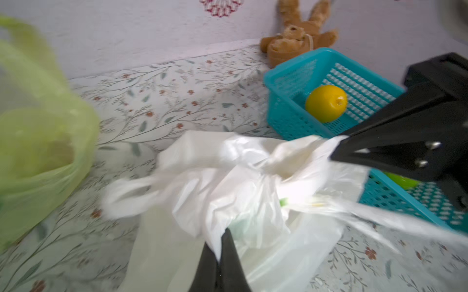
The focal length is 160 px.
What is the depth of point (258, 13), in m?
0.551
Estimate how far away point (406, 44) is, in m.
0.507
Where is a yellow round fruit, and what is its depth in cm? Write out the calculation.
Location: (327, 100)
Edges: (313, 91), (342, 114)
Size in pixels = sqrt((342 - 313)^2 + (114 - 91)^2) = 37 px
Actual size ≈ 7.7 cm
Depth = focal length * actual size / size in pixels = 160 * 7.7 / 37 = 33.3 cm
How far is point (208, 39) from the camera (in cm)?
52.4
